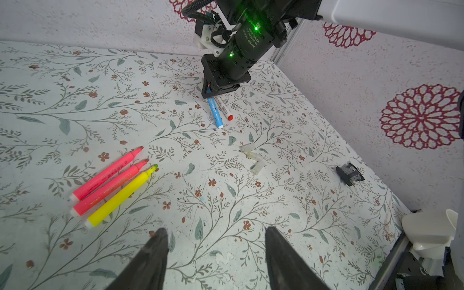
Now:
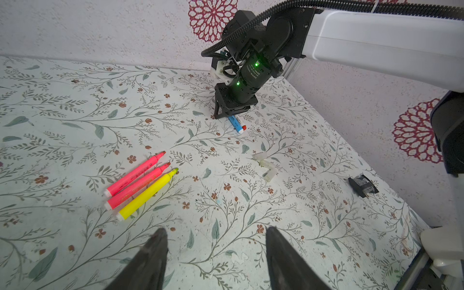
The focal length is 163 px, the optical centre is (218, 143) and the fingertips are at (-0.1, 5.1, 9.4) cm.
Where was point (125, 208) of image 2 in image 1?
[96, 213]
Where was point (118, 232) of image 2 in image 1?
[88, 241]
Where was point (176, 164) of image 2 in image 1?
[156, 161]
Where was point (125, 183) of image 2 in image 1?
[95, 185]
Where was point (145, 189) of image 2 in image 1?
[120, 190]
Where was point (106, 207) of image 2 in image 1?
[72, 214]
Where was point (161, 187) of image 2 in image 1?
[138, 186]
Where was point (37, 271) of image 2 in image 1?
out of view
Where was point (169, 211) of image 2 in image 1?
[147, 213]
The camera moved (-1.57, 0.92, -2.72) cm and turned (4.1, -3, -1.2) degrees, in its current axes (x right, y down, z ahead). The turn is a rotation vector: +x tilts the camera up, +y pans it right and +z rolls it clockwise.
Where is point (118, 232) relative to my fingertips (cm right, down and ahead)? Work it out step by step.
In image 1: (88, 241)
Lens distortion: small
Corrected for the turn = (88, 241) rotated by (-4.1, 3, 1.2) degrees = (94, 250)
Disparity in x = 94 - 118 = -24 px
Pixels from centre = 94 - 218 = -124 px
Depth = (focal length · move right - pixels from centre · move ahead) / disparity = (163 · (-1.57) - (-124) · (-2.72)) / (-24) = (-255.91 - 337.28) / (-24) = -593.19 / (-24) = 24.7 cm
Right of the camera ≈ -15.1 cm
Down from the camera ≈ 12.6 cm
From the fingertips = (right, down, depth) - fingertips = (-15.1, 12.6, 24.7) - (-0.1, 5.1, 9.4) = (-15.0, 7.5, 15.3) cm
Between the fingers? no
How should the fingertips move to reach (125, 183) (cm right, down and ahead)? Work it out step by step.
In image 1: (95, 185)
Lens distortion: small
Corrected for the turn = (95, 185) rotated by (-4.1, 3, 1.2) degrees = (105, 193)
Disparity in x = 105 - 125 = -20 px
Pixels from centre = 105 - 218 = -113 px
Depth = (focal length · move right - pixels from centre · move ahead) / disparity = (163 · (-1.57) - (-113) · (-2.72)) / (-20) = (-255.91 - 307.36) / (-20) = -563.27 / (-20) = 28.2 cm
Right of the camera ≈ -16.1 cm
Down from the camera ≈ 6.5 cm
From the fingertips = (right, down, depth) - fingertips = (-16.1, 6.5, 28.2) - (-0.1, 5.1, 9.4) = (-16.0, 1.4, 18.8) cm
Between the fingers? no
